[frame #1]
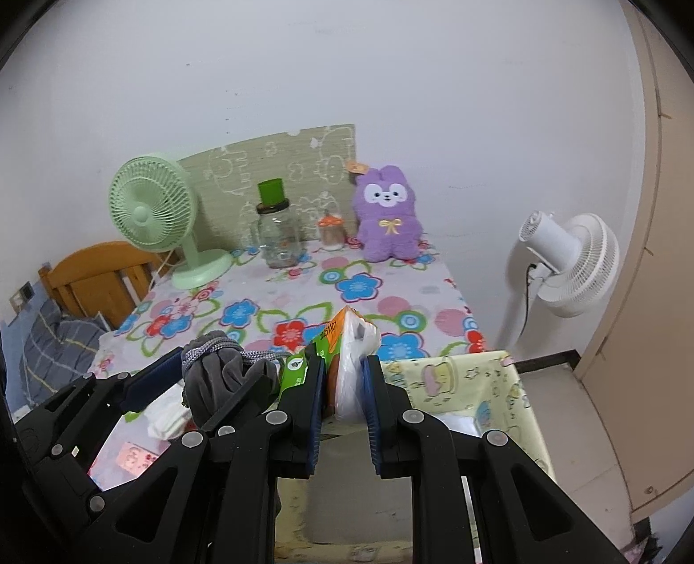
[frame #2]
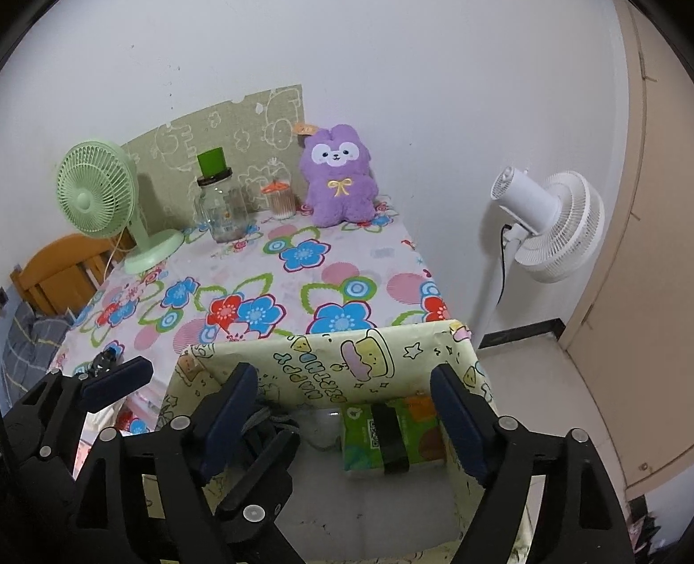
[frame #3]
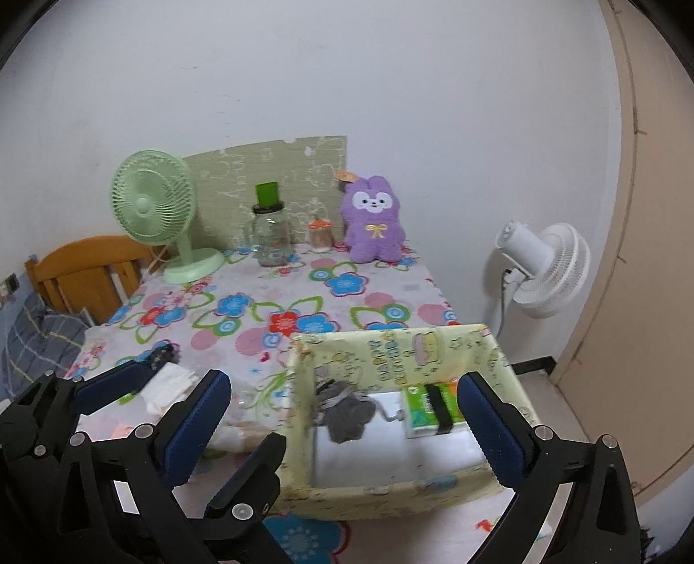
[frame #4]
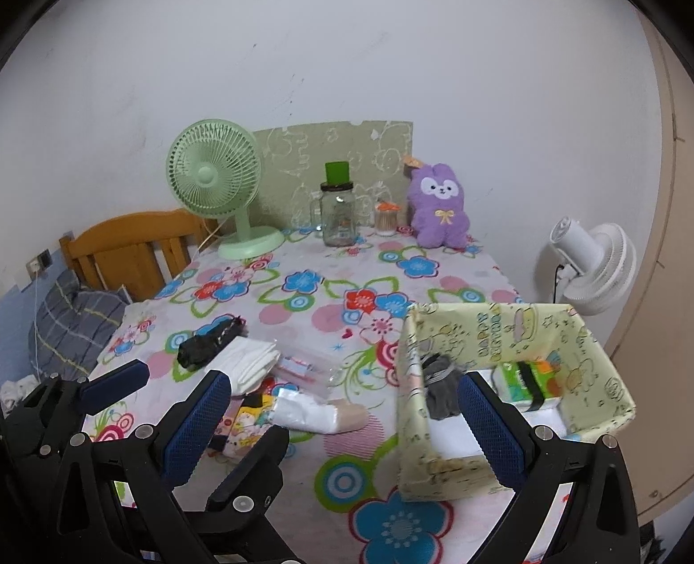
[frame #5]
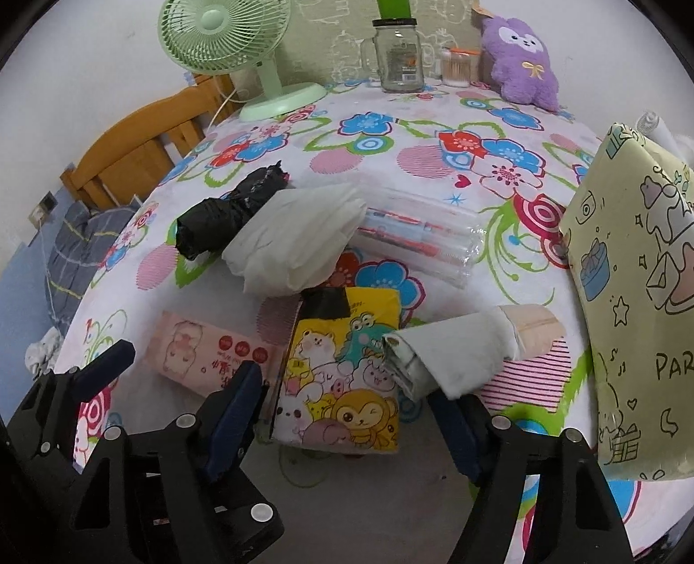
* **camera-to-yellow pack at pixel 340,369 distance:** 10.4 cm
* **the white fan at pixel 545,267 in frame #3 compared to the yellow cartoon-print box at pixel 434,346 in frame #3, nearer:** The yellow cartoon-print box
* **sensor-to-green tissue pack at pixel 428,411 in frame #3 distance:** 24.2 cm
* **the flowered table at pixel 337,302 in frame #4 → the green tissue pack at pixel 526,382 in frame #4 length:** 29.0 cm
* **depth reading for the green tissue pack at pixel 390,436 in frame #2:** 17.0 cm
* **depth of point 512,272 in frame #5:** 14.3 cm
